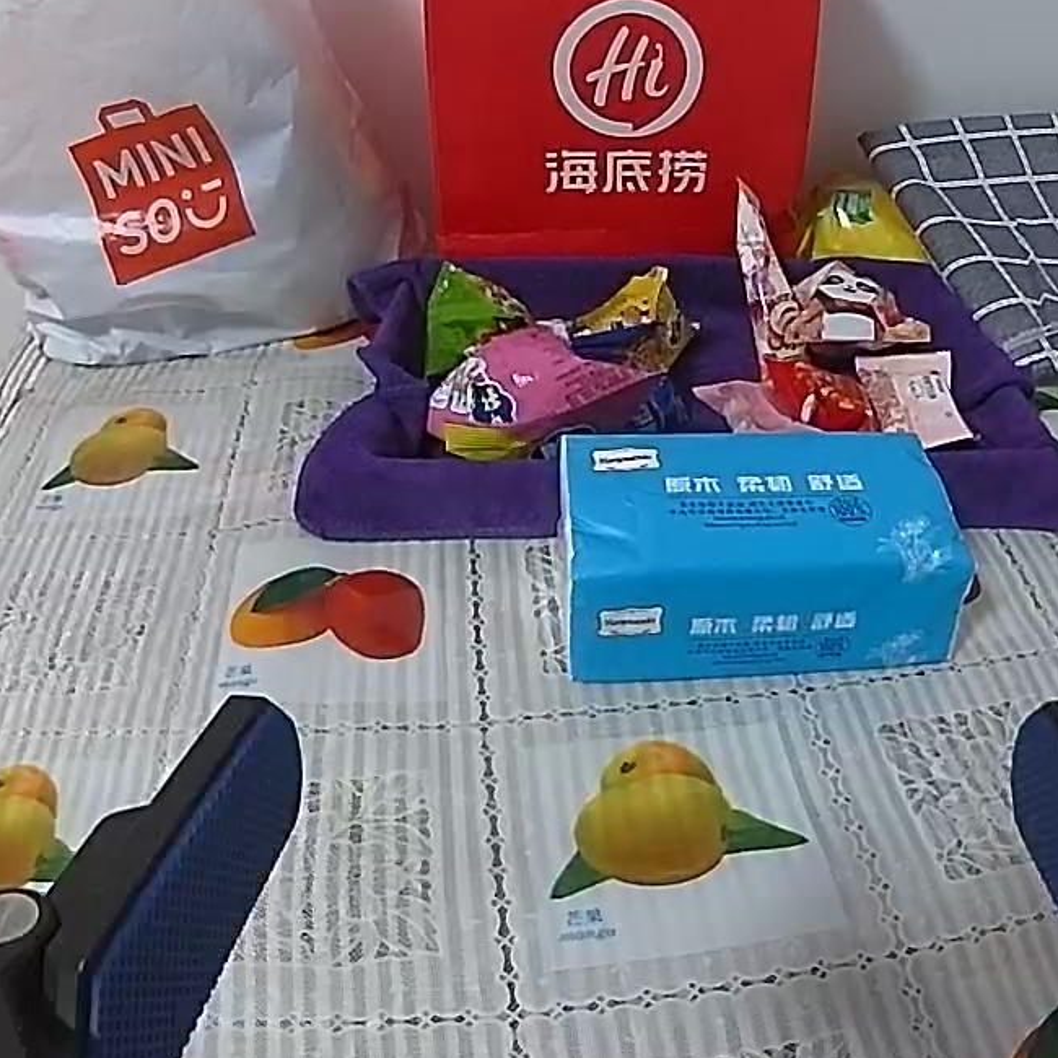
Operator: Given the blue tissue pack and the red paper bag at column 614, row 17, return the one farther from the camera.
Robot: Farther: the red paper bag
Operator: Before the grasp: does the blue tissue pack fit within a 9.1 inches grip aperture? Return a boolean.
Robot: true
Operator: What is the longest dimension of the blue tissue pack? Answer in inches.
Robot: 6 inches.
